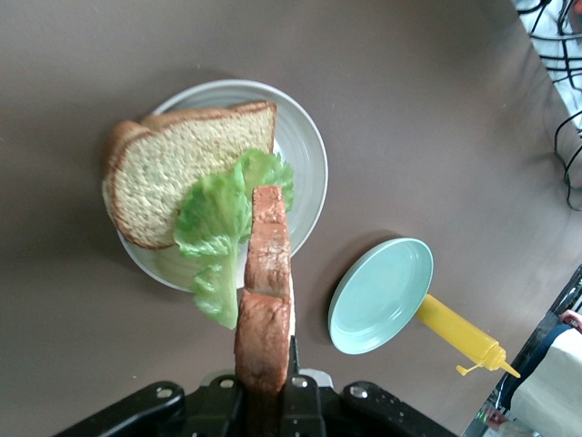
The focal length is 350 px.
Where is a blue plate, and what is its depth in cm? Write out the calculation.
Location: (380, 291)
Opposite edges: (333, 341), (427, 247)
Size in pixels = sqrt((427 - 333)**2 + (341 - 247)**2) = 133 px
True size ~ 19.4 cm
Distance = focal length * true size / size in pixels = 350 * 19.4 / 133 = 51.1 cm
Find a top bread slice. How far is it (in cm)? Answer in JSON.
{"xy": [156, 157], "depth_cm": 24.7}
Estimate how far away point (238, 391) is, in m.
0.11
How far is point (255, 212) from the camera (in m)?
0.16
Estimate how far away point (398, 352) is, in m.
0.67
